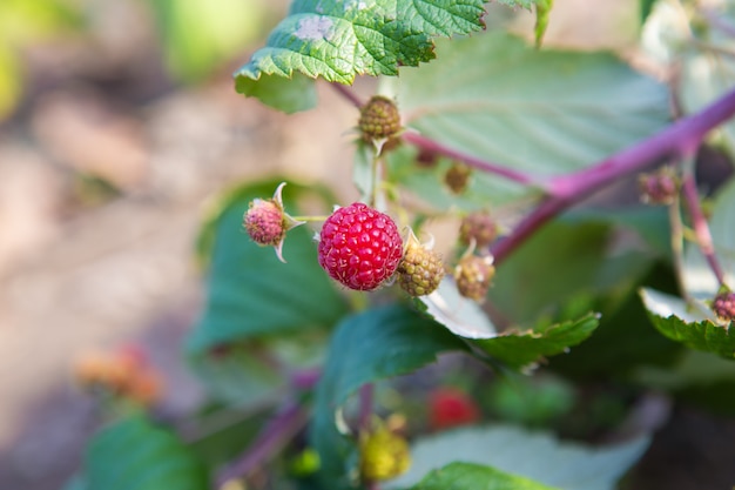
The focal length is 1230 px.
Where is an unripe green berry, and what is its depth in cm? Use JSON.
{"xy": [419, 269], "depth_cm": 23.3}
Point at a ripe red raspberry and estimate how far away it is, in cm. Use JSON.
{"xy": [359, 247], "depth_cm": 22.3}
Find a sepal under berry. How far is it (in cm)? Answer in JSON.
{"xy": [269, 222], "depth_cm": 24.0}
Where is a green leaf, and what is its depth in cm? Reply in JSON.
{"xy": [528, 107], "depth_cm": 30.9}
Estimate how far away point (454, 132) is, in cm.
29.9
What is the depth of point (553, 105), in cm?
31.1
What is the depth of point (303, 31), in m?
0.242
